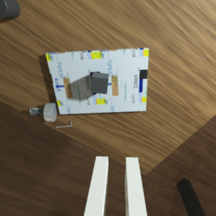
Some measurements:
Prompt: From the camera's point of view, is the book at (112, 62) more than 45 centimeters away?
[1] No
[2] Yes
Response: 1

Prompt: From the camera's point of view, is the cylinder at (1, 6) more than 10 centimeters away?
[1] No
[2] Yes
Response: 2

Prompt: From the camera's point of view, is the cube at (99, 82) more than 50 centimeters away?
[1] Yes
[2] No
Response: 2

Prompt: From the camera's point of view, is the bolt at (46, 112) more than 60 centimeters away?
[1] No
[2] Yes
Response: 1

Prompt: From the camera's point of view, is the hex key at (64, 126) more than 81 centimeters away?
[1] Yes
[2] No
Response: 2

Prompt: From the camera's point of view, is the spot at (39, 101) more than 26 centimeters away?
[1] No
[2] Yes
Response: 2

